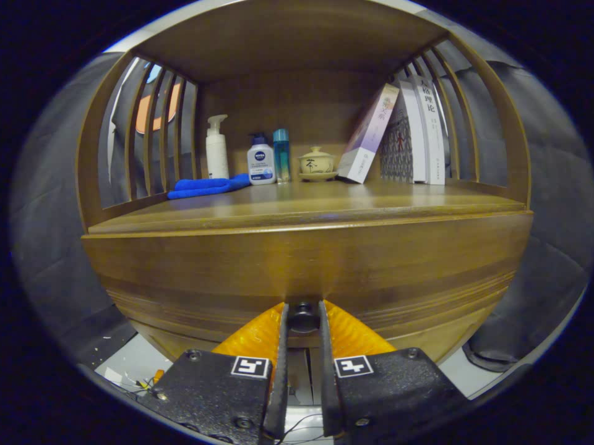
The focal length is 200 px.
**Depth of the lidded cup at (316,163) from the viewer?**
It's roughly 15.0 inches from the lens.

**Depth order question: does the blue cloth at (206,186) come after pixel (354,110) going away from the camera? (Y/N)**
N

**Which of the drawer at (305,272) and the white pump bottle at (217,148) is the camera farther from?**
I'd go with the white pump bottle.

**which one closer to camera, pixel (266,152) or pixel (339,230)?**
The nearer one is pixel (339,230).

**What's the camera depth reading for pixel (315,86)?**
The camera is 15.3 inches from pixel (315,86).

